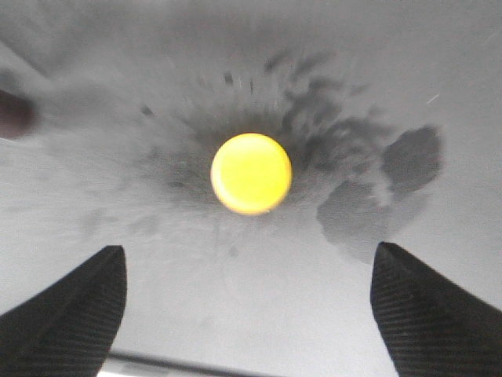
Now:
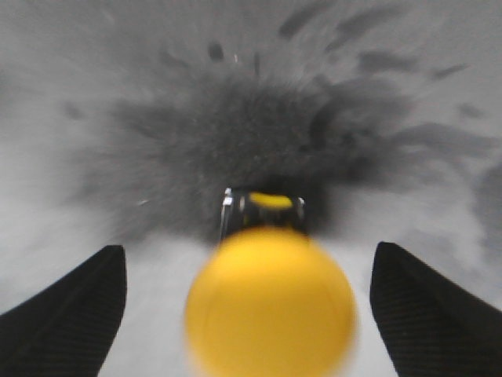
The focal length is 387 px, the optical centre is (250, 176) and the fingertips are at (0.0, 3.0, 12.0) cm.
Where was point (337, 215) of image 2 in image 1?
[297, 177]
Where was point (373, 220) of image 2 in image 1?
[320, 177]
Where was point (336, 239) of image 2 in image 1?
[297, 191]
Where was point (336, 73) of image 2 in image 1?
[296, 89]
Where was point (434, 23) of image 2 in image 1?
[351, 61]
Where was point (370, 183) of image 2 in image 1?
[318, 154]
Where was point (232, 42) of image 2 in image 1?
[238, 72]
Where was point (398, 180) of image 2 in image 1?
[334, 151]
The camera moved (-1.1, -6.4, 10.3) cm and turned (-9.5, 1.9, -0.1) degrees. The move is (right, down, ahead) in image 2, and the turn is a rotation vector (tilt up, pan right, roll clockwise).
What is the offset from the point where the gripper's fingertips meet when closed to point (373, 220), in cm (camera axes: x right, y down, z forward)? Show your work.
In image 1: (320, 177)
Lens distortion: small
With the camera's turn undone = (320, 177) rotated by (9.5, -1.9, 0.1) degrees = (308, 113)
Parallax in y = 113 − 220 = -107 px
Pixels from centre = 113 − 176 = -63 px
Depth = (focal length × move down − pixels from centre × move ahead) ÷ parallax = (387 × (-6.4) − (-63) × 10.3) ÷ (-107) = (-2476.8 − (-648.9)) ÷ (-107) = -1827.9 ÷ (-107) = 17.1 cm
Right of the camera = (x − centre x) × depth ÷ focal length = (373 − 250) × 17.1 ÷ 387 = 5.4 cm
Down from the camera = (y − centre y) × depth ÷ focal length = (220 − 176) × 17.1 ÷ 387 = 1.9 cm
Offset = (right, down, depth) − fingertips = (5.4, 1.9, 17.1) − (0.0, 3.0, 12.0) = (5.4, -1.1, 5.1) cm
Would the fingertips close on that exact spot? no
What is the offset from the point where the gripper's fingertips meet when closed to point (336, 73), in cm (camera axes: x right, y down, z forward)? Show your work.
In image 1: (296, 89)
Lens distortion: small
With the camera's turn undone = (296, 89) rotated by (9.5, -1.9, 0.1) degrees = (285, 19)
Parallax in y = 19 − 73 = -54 px
Pixels from centre = 19 − 176 = -157 px
Depth = (focal length × move down − pixels from centre × move ahead) ÷ parallax = (387 × (-6.4) − (-157) × 10.3) ÷ (-54) = (-2476.8 − (-1617.1)) ÷ (-54) = -859.7 ÷ (-54) = 15.9 cm
Right of the camera = (x − centre x) × depth ÷ focal length = (336 − 250) × 15.9 ÷ 387 = 3.5 cm
Down from the camera = (y − centre y) × depth ÷ focal length = (73 − 176) × 15.9 ÷ 387 = -4.2 cm
Offset = (right, down, depth) − fingertips = (3.5, -4.2, 15.9) − (0.0, 3.0, 12.0) = (3.5, -7.2, 3.9) cm
Would the fingertips close on that exact spot? no
